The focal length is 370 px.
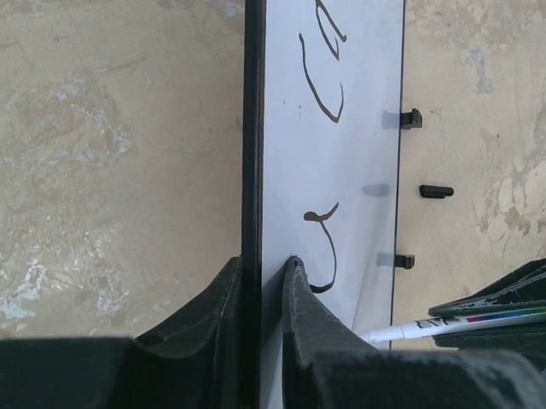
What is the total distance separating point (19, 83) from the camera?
300mm

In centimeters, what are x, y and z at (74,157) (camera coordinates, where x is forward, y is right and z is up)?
(31.3, -16.7, 4.0)

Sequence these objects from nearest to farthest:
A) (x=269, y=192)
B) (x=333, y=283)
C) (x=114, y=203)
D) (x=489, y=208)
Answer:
(x=269, y=192), (x=333, y=283), (x=114, y=203), (x=489, y=208)

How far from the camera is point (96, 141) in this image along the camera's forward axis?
12.48 inches

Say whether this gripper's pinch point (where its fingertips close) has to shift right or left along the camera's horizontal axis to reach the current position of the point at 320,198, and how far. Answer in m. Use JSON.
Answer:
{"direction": "right", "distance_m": 0.026}

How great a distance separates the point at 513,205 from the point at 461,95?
158mm

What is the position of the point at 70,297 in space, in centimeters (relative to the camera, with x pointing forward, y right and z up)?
(31.7, -17.4, -8.0)

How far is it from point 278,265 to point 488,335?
14.6 centimetres

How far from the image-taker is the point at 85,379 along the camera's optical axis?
3.3cm

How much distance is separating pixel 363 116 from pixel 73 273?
27.0 cm

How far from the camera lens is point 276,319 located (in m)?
0.131

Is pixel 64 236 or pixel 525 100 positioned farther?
pixel 525 100

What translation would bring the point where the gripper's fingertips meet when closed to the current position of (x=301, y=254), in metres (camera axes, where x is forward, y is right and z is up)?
(0.007, 0.015, 0.004)

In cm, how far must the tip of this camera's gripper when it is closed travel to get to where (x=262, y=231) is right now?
3.1

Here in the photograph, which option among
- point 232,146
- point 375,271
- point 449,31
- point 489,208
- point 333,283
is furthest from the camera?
point 489,208

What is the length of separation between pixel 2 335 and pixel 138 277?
11.3 centimetres

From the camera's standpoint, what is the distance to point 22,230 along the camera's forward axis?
1.001 ft

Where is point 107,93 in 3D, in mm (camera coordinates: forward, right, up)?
(317, -141, 95)

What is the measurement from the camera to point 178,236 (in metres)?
0.340

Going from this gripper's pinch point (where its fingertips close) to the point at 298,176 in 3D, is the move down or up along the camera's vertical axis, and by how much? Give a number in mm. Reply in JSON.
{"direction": "up", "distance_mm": 37}

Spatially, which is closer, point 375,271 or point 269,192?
point 269,192

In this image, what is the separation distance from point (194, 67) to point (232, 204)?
0.130 metres

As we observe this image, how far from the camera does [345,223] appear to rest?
0.214 meters

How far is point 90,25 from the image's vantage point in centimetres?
31.2

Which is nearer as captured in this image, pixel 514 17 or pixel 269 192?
pixel 269 192

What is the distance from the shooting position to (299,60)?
0.147m
